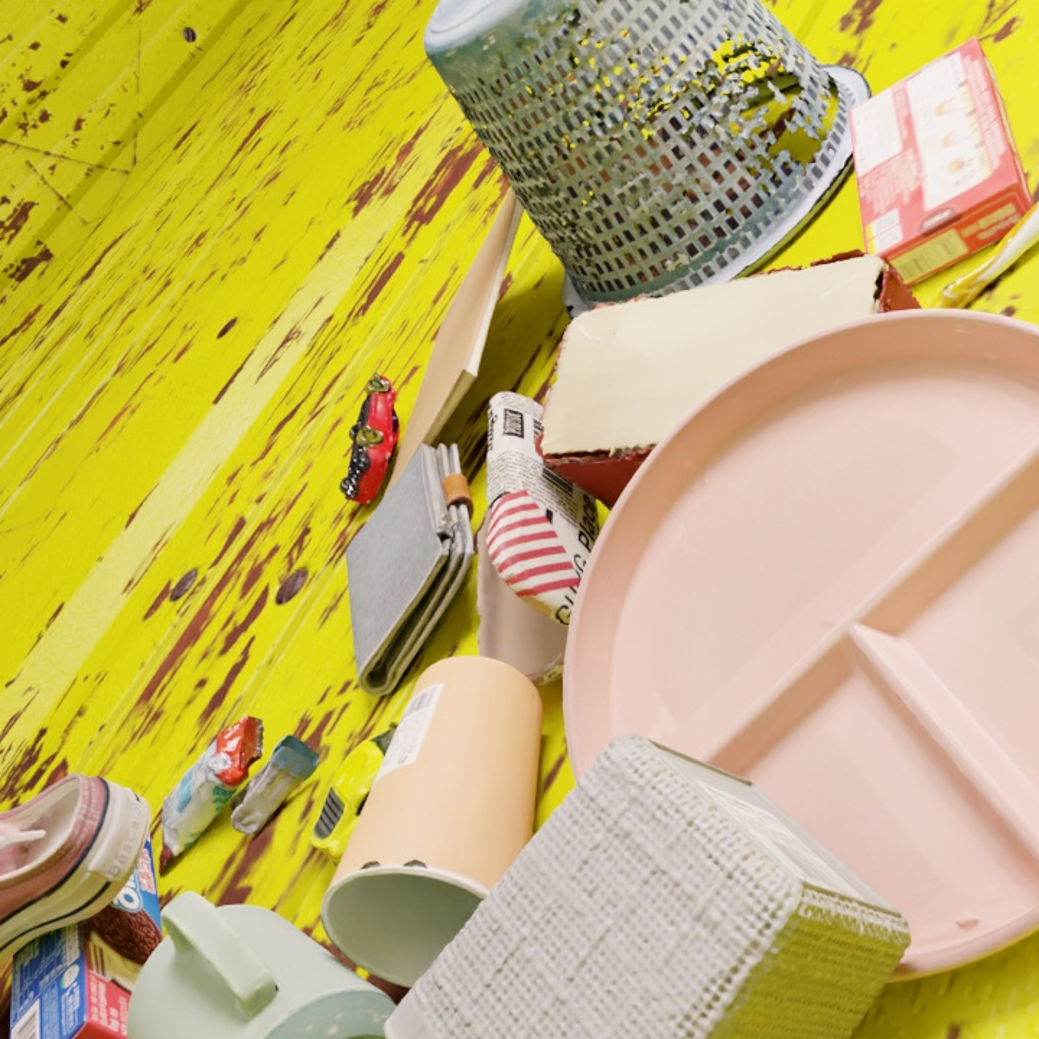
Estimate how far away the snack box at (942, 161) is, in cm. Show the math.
Endpoints: (897, 82), (980, 249)
Physical size ≈ 9.3 cm
Size in the image = √((980 − 897)² + (249 − 82)²) = 186 px
Focal length ≈ 1320 px
Distance from the camera = focal length × physical size / size in the image = 1320 × 9.3 / 186 = 66.0 cm
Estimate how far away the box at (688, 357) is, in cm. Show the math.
Endpoints: (546, 467), (872, 255)
Physical size ≈ 16.9 cm
Size in the image = √((872 − 546)² + (467 − 255)²) = 389 px
Distance from the camera = focal length × physical size / size in the image = 1320 × 16.9 / 389 = 57.3 cm
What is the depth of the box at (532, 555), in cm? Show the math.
Endpoints: (543, 407), (521, 673)
Physical size ≈ 12.9 cm
Size in the image = √((543 − 521)² + (673 − 407)²) = 267 px
Distance from the camera = focal length × physical size / size in the image = 1320 × 12.9 / 267 = 63.8 cm
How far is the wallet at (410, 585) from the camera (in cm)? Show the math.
Endpoints: (451, 445), (370, 694)
Physical size ≈ 14.6 cm
Size in the image = √((451 − 370)² + (694 − 445)²) = 262 px
Distance from the camera = focal length × physical size / size in the image = 1320 × 14.6 / 262 = 73.6 cm
